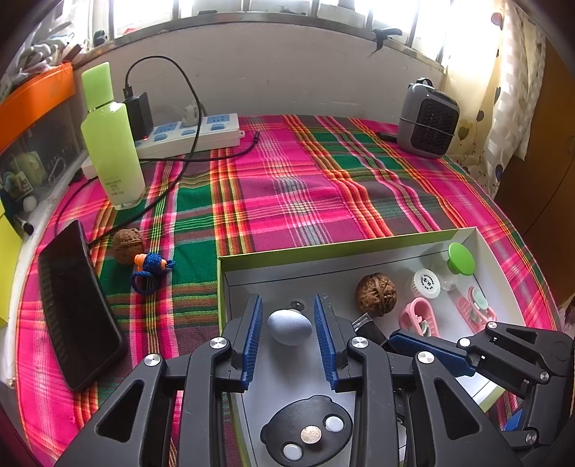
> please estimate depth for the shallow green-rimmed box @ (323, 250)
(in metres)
0.136 metres
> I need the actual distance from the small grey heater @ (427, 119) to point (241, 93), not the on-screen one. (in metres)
0.359 metres
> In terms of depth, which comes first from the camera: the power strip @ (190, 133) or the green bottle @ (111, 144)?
the green bottle
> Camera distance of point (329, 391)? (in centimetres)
11.1 centimetres
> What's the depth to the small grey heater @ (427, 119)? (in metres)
0.267 metres
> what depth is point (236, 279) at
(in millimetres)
140 millimetres
